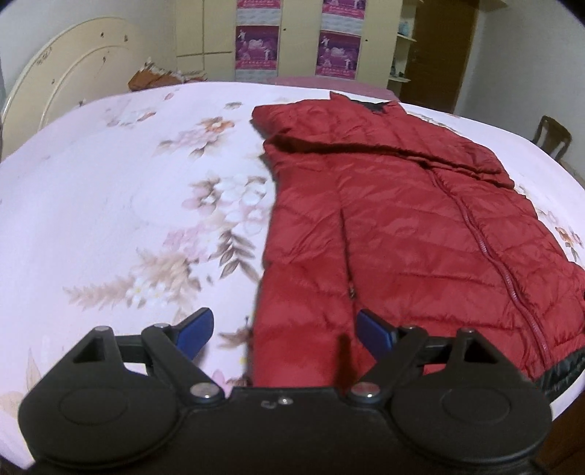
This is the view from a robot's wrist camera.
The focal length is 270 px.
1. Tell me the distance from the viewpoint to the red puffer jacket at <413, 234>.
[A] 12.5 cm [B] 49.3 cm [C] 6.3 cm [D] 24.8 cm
[D]
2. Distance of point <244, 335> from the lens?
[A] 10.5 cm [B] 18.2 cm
[B]
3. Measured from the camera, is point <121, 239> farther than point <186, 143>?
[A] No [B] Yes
[A]
